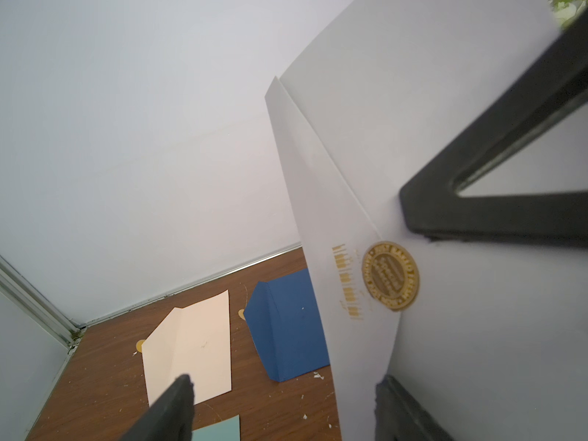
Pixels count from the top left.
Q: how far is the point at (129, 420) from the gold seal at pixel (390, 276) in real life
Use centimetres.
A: 47.8
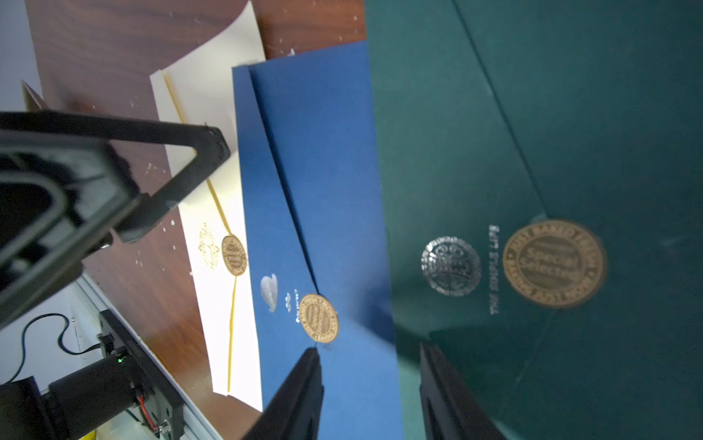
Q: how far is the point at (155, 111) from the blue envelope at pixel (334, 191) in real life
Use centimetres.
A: 17.1
